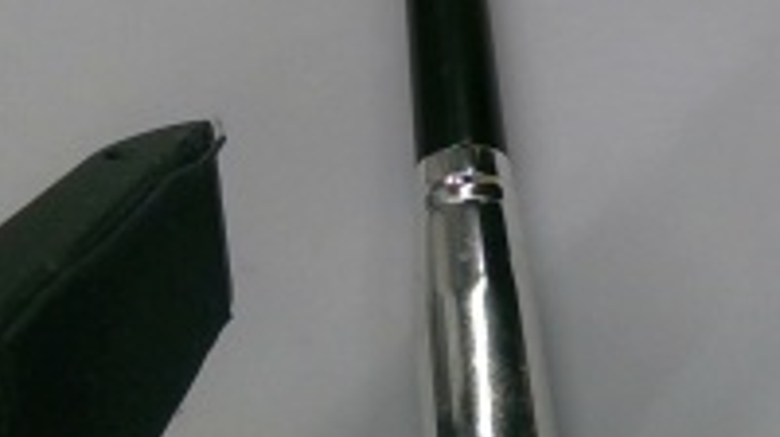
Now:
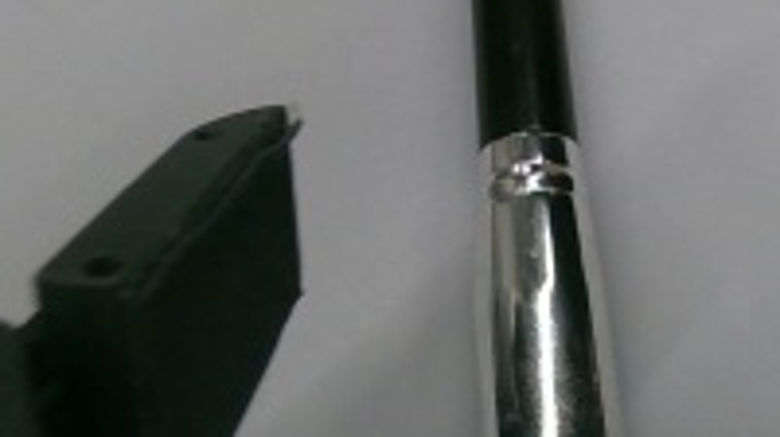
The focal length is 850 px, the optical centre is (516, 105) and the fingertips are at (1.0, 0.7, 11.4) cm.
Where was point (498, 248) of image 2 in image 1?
[433, 254]
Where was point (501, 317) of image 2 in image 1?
[437, 318]
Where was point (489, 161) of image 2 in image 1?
[424, 175]
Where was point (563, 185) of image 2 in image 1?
[493, 193]
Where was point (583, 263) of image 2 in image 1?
[512, 265]
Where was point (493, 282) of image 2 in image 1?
[429, 287]
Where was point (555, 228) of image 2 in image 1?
[486, 233]
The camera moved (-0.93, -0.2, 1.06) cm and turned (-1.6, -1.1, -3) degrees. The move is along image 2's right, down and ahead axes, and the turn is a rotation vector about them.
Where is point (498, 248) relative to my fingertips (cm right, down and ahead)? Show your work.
In image 1: (433, 254)
Lens distortion: small
Without the rotation = (433, 254) rotated by (1.6, 1.1, 3) degrees = (443, 225)
Shift in x = 443 - 498 = -55 px
Pixels from centre = 443 - 516 = -73 px
Depth = (focal length · move right - pixels from centre · move ahead) / shift = (850 · (-0.93) - (-73) · 1.06) / (-55) = (-790.5 - (-77.38)) / (-55) = -713.12 / (-55) = 13.0 cm
Right of the camera = (x - centre x) · depth / focal length = (498 - 516) · 13.0 / 850 = -0.3 cm
Down from the camera = (y - centre y) · depth / focal length = (248 - 105) · 13.0 / 850 = 2.2 cm
From the fingertips = (right, down, depth) - fingertips = (-0.3, 2.2, 13.0) - (1.0, 0.7, 11.4) = (-1.3, 1.5, 1.6) cm
Between the fingers? no
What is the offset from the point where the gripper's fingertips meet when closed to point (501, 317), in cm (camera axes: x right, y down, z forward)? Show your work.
In image 1: (437, 318)
Lens distortion: small
Without the rotation = (437, 318) rotated by (1.6, 1.1, 3) degrees = (444, 289)
Shift in x = 444 - 501 = -57 px
Pixels from centre = 444 - 516 = -72 px
Depth = (focal length · move right - pixels from centre · move ahead) / shift = (850 · (-0.93) - (-72) · 1.06) / (-57) = (-790.5 - (-76.32)) / (-57) = -714.18 / (-57) = 12.5 cm
Right of the camera = (x - centre x) · depth / focal length = (501 - 516) · 12.5 / 850 = -0.2 cm
Down from the camera = (y - centre y) · depth / focal length = (317 - 105) · 12.5 / 850 = 3.1 cm
From the fingertips = (right, down, depth) - fingertips = (-0.2, 3.1, 12.5) - (1.0, 0.7, 11.4) = (-1.2, 2.4, 1.1) cm
Between the fingers? no
